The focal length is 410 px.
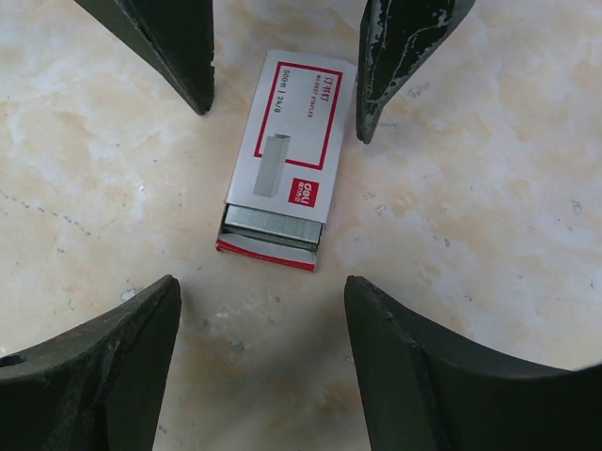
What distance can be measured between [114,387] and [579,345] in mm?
158

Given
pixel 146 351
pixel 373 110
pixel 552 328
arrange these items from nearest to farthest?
pixel 146 351 < pixel 373 110 < pixel 552 328

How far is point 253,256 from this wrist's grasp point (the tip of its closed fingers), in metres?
0.01

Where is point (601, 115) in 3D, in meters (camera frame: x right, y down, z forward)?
(0.127, -0.047, 0.179)

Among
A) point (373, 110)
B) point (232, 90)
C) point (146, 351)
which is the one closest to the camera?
point (146, 351)

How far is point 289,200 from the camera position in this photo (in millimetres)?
152

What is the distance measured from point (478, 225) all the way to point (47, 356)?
150 millimetres

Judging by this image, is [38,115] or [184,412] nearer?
[184,412]

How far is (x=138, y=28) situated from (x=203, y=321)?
10.2cm

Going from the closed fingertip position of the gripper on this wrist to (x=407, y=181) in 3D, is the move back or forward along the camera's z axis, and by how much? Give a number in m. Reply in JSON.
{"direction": "forward", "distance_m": 0.019}

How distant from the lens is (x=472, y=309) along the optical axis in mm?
155

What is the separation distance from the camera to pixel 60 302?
14.9 cm

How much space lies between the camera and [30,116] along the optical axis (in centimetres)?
17.0

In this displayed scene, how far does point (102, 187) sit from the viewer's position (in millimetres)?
162

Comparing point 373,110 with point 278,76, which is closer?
point 373,110

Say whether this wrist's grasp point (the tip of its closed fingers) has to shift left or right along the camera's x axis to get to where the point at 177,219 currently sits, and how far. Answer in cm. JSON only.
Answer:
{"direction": "left", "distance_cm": 3.6}

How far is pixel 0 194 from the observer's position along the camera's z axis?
6.29 inches

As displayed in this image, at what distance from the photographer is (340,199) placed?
0.539ft

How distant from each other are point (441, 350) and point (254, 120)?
11.2 centimetres

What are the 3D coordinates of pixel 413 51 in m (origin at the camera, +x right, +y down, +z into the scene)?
(0.028, -0.043, 0.102)

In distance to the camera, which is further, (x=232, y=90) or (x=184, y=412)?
(x=232, y=90)

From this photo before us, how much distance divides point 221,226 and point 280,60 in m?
0.07

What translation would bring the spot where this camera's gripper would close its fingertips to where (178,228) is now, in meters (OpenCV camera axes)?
(-0.036, -0.020, 0.010)

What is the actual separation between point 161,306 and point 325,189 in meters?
0.07

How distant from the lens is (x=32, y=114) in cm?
17.0

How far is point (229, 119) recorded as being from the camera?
0.566 feet

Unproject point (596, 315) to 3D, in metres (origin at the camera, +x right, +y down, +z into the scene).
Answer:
(0.110, 0.033, 0.156)
